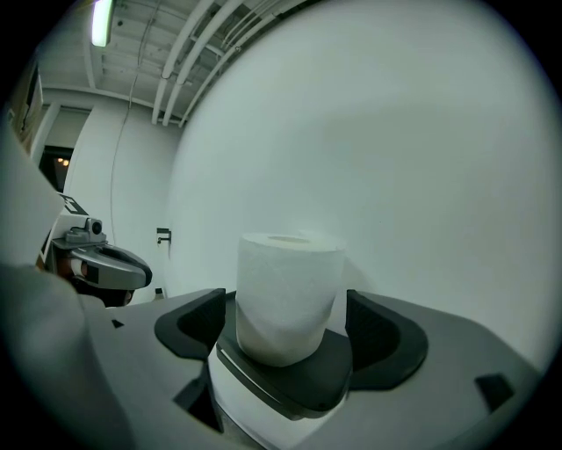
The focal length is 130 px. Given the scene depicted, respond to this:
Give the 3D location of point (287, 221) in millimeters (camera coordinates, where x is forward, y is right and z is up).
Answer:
(176, 8, 4)

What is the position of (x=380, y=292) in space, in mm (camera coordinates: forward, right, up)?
(102, 95, -66)

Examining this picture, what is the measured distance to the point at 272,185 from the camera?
0.199 m

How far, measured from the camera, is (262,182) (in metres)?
0.214

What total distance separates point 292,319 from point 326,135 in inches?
7.67

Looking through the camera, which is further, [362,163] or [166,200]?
[166,200]

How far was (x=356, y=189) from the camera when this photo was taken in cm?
12.5

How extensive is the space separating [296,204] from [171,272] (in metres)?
1.066

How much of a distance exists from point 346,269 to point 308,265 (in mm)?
81

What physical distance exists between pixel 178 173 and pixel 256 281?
119.1 centimetres

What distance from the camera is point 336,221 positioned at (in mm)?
136

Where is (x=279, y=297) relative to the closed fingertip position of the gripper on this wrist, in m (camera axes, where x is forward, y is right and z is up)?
(-0.038, 0.006, 0.012)

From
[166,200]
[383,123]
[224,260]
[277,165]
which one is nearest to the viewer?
[383,123]

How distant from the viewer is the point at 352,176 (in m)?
0.128

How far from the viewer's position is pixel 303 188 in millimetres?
165

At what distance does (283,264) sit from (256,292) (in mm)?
25

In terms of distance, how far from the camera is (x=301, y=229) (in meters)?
0.162

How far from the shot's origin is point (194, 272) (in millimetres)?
404

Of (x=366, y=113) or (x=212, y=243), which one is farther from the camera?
(x=212, y=243)

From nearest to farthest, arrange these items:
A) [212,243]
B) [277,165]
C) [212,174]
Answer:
[277,165], [212,243], [212,174]

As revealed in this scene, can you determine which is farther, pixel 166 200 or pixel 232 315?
pixel 166 200

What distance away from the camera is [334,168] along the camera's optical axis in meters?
0.141

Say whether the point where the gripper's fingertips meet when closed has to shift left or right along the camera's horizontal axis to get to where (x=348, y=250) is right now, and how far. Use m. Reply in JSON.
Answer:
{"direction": "right", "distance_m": 0.075}

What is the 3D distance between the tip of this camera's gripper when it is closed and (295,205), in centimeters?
10.4

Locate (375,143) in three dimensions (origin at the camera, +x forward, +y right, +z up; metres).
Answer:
(0.112, 0.100, 0.086)

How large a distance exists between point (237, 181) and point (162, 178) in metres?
1.978

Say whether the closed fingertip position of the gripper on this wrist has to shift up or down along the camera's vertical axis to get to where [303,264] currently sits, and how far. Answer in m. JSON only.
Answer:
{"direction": "up", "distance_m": 0.032}
